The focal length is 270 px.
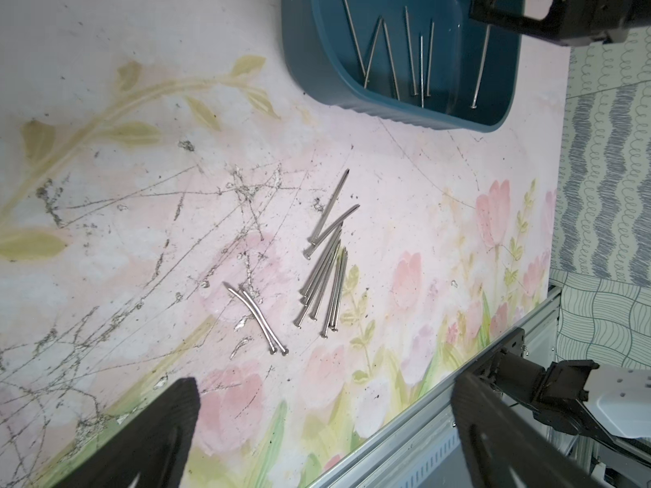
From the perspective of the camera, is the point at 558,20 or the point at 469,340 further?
the point at 469,340

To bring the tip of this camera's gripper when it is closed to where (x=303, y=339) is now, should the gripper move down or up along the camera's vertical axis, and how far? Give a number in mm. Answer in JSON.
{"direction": "down", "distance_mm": 35}

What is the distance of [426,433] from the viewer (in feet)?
1.308

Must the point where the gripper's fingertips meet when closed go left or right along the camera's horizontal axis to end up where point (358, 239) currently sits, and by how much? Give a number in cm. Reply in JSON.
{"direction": "right", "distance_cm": 3.4}

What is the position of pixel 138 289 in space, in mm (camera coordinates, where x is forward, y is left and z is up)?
(179, 122, -27)

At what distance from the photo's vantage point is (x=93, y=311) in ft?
0.549

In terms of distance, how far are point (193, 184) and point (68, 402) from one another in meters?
0.145

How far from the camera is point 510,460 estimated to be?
0.231ft

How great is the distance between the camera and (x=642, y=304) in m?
0.548

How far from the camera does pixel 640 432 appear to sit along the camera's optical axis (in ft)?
1.017

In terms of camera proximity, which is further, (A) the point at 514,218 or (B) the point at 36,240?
(A) the point at 514,218

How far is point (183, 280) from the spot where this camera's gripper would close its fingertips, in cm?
14.1

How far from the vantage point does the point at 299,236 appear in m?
0.239

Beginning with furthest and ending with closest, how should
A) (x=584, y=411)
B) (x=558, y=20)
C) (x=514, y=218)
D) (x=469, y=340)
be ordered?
(x=514, y=218) → (x=469, y=340) → (x=584, y=411) → (x=558, y=20)

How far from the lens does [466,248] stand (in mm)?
394

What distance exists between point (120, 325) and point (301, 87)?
20.5cm

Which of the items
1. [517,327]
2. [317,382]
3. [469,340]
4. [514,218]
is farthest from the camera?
[517,327]

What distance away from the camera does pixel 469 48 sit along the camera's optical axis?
0.303 meters

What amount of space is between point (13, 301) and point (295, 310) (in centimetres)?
17.5

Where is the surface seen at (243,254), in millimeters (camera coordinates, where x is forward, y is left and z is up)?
(214, 64, -8)

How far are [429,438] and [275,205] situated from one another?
0.391 metres

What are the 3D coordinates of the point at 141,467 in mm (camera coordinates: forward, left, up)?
(70, 46, -53)

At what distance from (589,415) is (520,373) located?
0.092 metres

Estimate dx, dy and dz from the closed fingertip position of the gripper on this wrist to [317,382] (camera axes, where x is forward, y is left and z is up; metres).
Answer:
(0.178, 0.008, -0.080)

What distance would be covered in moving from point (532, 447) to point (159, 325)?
0.204 metres

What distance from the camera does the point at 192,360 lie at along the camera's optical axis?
20.5 centimetres

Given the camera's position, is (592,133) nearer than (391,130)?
No
